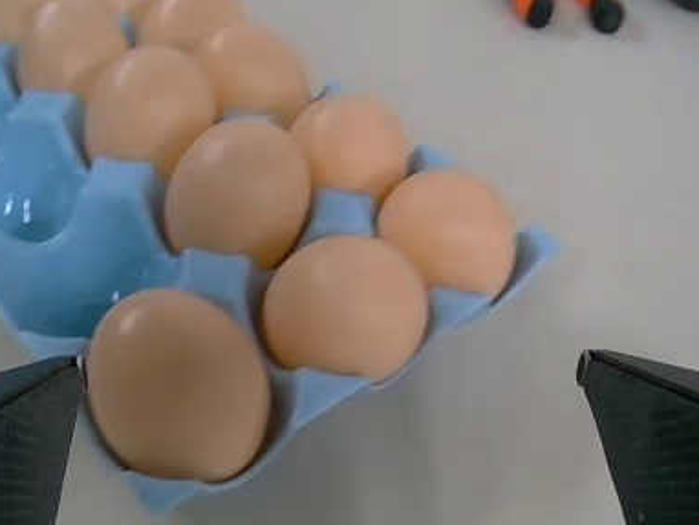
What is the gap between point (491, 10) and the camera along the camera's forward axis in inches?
16.23

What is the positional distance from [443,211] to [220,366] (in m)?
0.084

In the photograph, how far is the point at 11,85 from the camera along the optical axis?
0.259 metres

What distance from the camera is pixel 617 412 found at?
3.72 inches

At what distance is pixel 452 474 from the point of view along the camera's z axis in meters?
0.192

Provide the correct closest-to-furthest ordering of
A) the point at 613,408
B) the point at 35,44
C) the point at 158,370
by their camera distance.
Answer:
the point at 613,408 → the point at 158,370 → the point at 35,44

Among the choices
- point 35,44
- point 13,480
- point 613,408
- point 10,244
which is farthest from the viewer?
point 35,44

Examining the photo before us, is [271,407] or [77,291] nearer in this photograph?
[271,407]

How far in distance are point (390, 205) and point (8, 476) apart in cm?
16.0

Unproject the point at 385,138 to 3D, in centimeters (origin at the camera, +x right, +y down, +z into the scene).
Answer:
(1.1, -3.9, 23.1)

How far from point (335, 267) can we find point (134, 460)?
0.070 metres

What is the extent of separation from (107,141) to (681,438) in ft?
0.636

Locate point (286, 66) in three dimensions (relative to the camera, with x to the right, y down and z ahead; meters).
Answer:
(-0.022, -0.068, 0.258)

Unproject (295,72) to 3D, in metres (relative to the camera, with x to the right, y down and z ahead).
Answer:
(-0.019, -0.067, 0.260)

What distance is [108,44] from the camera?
257mm

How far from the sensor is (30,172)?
0.759 feet

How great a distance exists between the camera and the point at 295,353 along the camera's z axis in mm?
182

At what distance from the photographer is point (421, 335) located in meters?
0.188

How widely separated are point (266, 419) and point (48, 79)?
0.512ft

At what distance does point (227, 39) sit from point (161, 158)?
0.186 feet

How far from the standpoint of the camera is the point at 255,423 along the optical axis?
161 mm

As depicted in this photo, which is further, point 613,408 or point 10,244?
point 10,244

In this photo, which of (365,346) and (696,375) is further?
(365,346)
